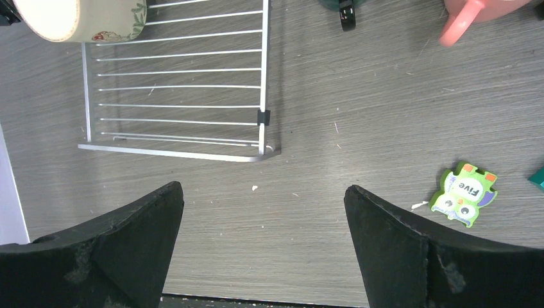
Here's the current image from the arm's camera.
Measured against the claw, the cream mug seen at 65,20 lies left.
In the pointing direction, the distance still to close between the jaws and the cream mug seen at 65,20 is 0.245 m.
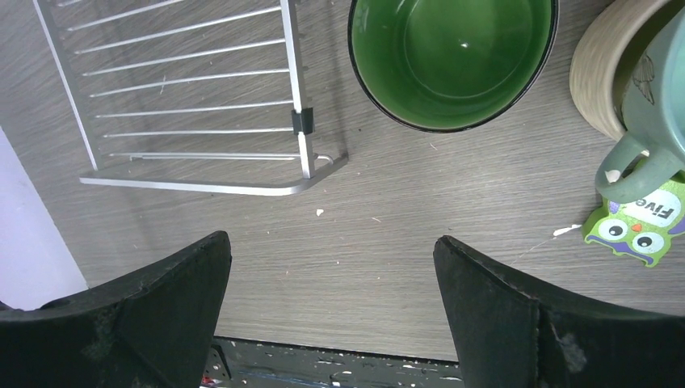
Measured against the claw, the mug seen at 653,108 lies right.
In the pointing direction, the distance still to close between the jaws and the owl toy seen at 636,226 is 0.060 m.
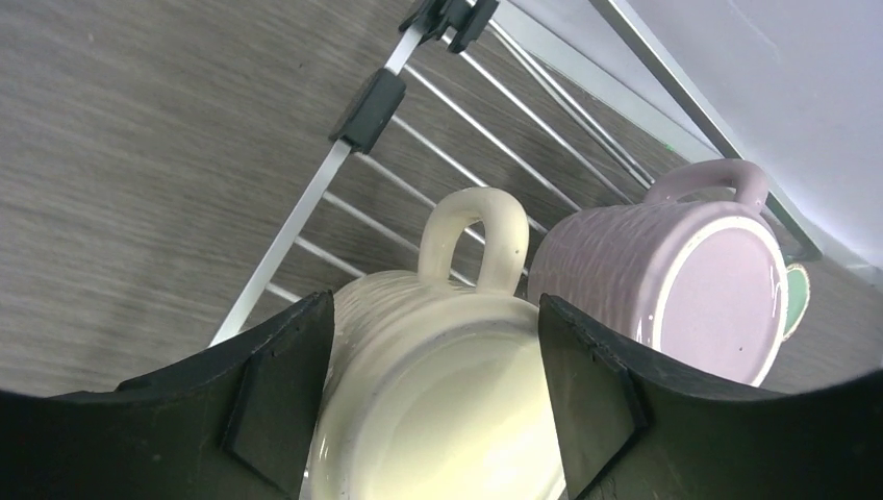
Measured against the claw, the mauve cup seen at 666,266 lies right.
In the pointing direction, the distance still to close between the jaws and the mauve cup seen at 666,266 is 0.027 m.
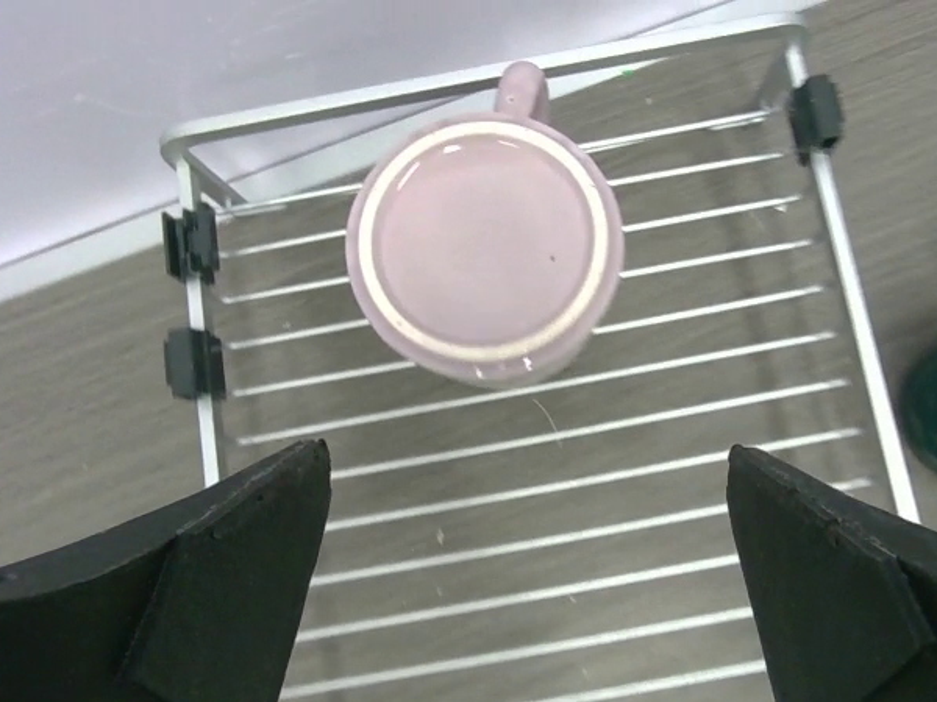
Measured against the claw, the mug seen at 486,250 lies left.
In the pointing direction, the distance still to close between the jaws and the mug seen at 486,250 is 0.111 m.
